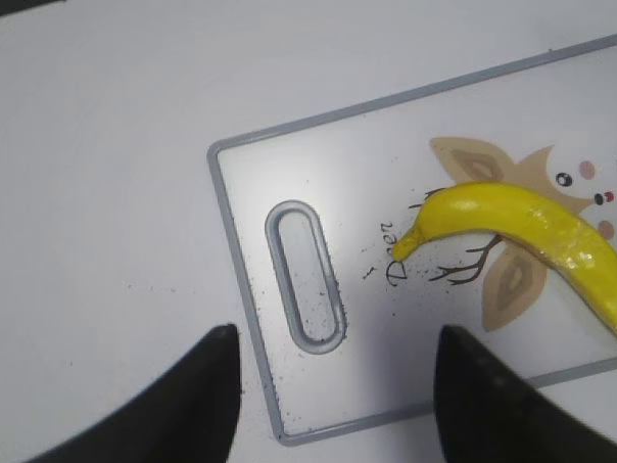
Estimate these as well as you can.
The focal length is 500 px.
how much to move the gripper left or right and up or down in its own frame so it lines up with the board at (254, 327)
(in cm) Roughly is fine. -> left 6 centimeters, down 12 centimeters
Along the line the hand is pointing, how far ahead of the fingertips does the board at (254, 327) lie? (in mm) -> approx. 212 millimeters
